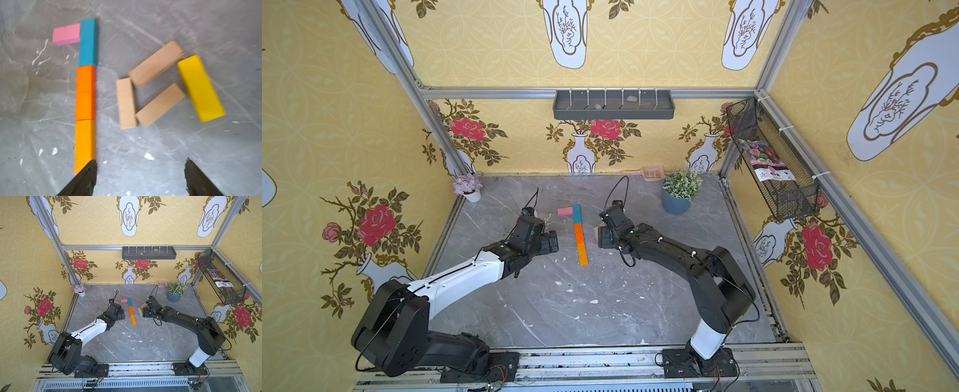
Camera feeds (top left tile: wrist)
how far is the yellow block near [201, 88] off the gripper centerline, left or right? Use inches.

right by 3.5 in

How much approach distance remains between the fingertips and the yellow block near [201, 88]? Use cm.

9.9 cm

